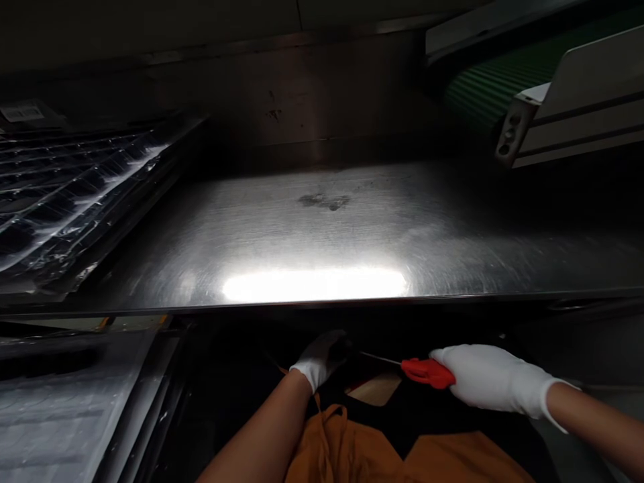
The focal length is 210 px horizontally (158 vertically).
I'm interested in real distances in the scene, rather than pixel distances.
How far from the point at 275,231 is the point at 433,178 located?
0.320m

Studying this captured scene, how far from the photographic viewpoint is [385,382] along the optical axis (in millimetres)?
419

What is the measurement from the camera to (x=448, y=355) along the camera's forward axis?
0.950 ft

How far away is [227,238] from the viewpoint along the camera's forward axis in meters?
0.334

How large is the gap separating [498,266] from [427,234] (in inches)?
3.64

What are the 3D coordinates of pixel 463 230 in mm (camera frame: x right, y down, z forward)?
(196, -21, 292)

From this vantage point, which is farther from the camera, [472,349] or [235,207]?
[235,207]

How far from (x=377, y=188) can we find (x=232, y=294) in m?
0.324

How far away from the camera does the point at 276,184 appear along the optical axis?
0.435 m

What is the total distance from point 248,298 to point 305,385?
0.241 meters

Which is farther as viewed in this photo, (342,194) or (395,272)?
(342,194)

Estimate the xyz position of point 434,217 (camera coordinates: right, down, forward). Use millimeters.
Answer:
(168, -47, 316)

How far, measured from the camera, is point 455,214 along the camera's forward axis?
32.1cm

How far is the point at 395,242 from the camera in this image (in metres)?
0.288

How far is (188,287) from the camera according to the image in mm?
277

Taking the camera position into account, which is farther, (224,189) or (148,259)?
(224,189)

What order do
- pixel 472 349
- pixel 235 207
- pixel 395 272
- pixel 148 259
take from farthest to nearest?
pixel 235 207
pixel 148 259
pixel 472 349
pixel 395 272

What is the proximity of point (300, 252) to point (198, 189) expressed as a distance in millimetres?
334

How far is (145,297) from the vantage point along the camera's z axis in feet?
0.901

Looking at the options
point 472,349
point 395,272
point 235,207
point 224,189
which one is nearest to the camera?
point 395,272

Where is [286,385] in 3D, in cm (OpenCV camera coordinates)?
(-5.5, 30.0, 33.4)

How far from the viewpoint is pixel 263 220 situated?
0.356 metres

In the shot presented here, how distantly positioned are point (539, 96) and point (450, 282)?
0.237 m
